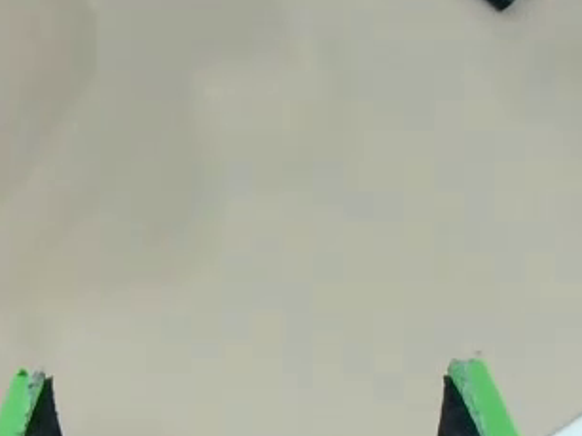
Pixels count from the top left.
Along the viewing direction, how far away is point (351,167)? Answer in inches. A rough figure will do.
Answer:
Estimated at 15 inches.
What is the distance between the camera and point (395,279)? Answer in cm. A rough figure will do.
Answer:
Roughly 39 centimeters from the viewpoint.
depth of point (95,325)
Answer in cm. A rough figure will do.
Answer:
About 37 centimeters.
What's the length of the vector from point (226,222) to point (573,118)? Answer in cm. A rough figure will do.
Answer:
Somewhere around 21 centimeters.
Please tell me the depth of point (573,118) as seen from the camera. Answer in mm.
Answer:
387 millimeters or so.
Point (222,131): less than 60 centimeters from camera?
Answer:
yes
